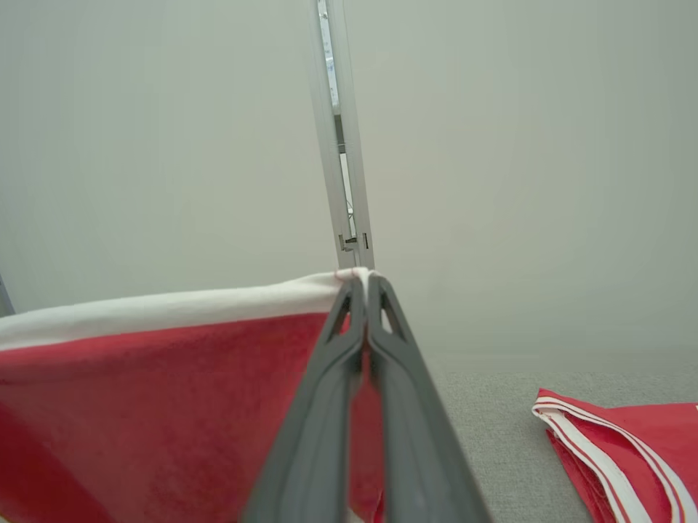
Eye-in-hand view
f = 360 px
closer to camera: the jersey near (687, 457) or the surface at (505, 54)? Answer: The jersey near (687, 457) is closer.
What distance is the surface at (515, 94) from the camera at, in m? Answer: Close to 0.641 m.
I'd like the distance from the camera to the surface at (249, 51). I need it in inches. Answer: Approximately 27.2 in.
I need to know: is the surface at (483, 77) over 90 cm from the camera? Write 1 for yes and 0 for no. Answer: 0
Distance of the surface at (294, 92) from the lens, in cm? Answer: Somewhere near 70.3 cm.
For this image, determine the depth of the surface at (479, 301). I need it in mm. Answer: About 762 mm.
